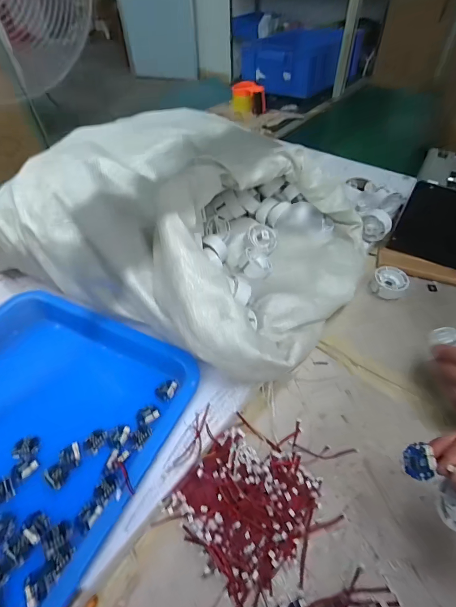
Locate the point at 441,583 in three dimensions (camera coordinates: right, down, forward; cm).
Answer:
(20.3, 26.8, 31.6)

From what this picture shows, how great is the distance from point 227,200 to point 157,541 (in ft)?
1.683

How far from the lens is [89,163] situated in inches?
19.57

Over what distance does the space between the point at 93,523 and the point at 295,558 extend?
0.205 meters

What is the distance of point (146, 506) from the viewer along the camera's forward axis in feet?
1.140

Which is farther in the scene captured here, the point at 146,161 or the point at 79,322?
the point at 146,161

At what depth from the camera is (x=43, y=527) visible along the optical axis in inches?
12.96

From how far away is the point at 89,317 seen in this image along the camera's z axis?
48.4 cm

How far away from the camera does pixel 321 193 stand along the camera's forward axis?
58.8 cm

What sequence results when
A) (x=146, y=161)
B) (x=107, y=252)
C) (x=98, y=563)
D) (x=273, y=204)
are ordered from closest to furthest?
(x=98, y=563)
(x=107, y=252)
(x=146, y=161)
(x=273, y=204)

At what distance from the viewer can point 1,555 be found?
316 mm

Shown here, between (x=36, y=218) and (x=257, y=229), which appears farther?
(x=257, y=229)

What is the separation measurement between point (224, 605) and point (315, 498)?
0.132 meters

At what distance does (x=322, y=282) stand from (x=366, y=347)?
135 millimetres

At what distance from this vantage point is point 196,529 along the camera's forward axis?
1.071 ft

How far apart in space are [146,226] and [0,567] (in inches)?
15.29

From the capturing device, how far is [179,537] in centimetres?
34.9

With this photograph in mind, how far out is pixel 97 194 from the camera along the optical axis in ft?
1.479

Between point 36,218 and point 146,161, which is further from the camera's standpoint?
point 146,161

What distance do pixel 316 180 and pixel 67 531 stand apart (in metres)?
0.600

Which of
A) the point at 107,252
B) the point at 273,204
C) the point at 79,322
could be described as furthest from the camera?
the point at 273,204

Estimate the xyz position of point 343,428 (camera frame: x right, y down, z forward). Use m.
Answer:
(0.147, 0.160, 0.423)

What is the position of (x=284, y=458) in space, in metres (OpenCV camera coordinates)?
(0.066, 0.183, 0.390)
